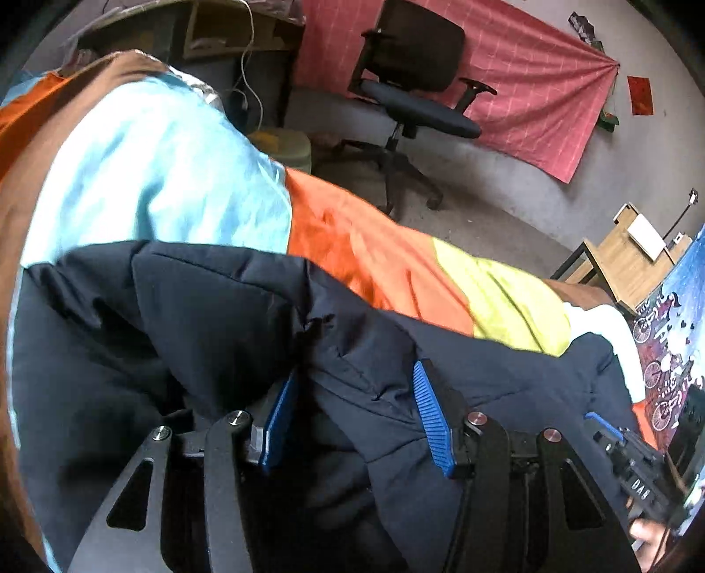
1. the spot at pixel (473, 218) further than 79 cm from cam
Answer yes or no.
Yes.
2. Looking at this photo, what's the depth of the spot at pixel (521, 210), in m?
Roughly 1.554 m.
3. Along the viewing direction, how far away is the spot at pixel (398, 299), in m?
Its depth is about 0.215 m.
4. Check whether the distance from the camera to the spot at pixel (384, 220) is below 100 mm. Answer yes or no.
No.
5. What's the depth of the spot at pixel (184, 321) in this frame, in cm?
It's about 7.9 cm away.
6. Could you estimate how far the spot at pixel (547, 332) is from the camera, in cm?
26.1 cm, roughly.
